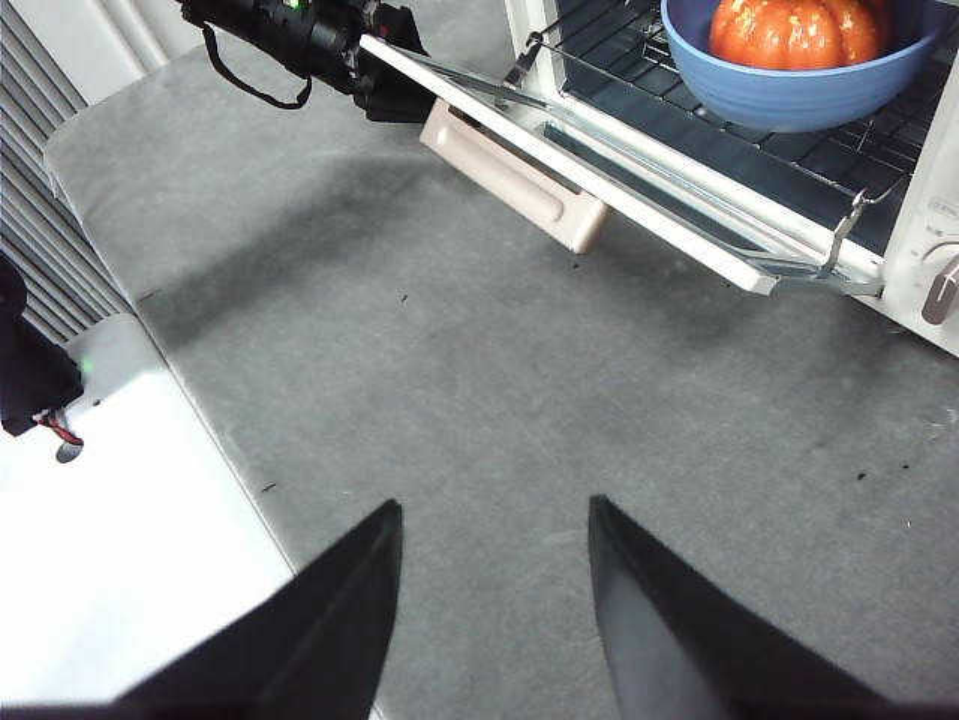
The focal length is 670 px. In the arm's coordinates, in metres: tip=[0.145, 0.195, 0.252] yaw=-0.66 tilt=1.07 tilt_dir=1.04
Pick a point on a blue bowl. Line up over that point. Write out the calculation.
Blue bowl: at (781, 93)
Where the gripper would land: below the image
Offset right in the image ≈ 0.119 m
Offset up in the image ≈ 0.243 m
Image right, in the arm's axes = (cos(yaw), sin(yaw)) = (cos(-0.66), sin(-0.66)) = (0.790, -0.613)
Image up, in the arm's axes = (-sin(yaw), cos(yaw)) = (0.613, 0.790)
Move = offset right × image right + offset up × image up = 0.119 × (0.790, -0.613) + 0.243 × (0.613, 0.790) = (0.243, 0.119) m
Goal = tip + move = (0.145, 0.195) + (0.243, 0.119) = (0.388, 0.314) m
Length of the move = √(0.243² + 0.119²) = 0.271 m
Already lined up (within 0.02 m)? 0.271 ≥ 0.02, so no
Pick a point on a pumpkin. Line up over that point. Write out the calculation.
Pumpkin: at (796, 32)
Where the gripper would land: below the image
Offset right in the image ≈ 0.131 m
Offset up in the image ≈ 0.269 m
Image right, in the arm's axes = (cos(yaw), sin(yaw)) = (cos(-0.66), sin(-0.66)) = (0.790, -0.613)
Image up, in the arm's axes = (-sin(yaw), cos(yaw)) = (0.613, 0.790)
Move = offset right × image right + offset up × image up = 0.131 × (0.790, -0.613) + 0.269 × (0.613, 0.790) = (0.268, 0.132) m
Goal = tip + move = (0.145, 0.195) + (0.268, 0.132) = (0.413, 0.327) m
Length of the move = √(0.268² + 0.132²) = 0.299 m
Already lined up (within 0.02 m)? 0.299 ≥ 0.02, so no
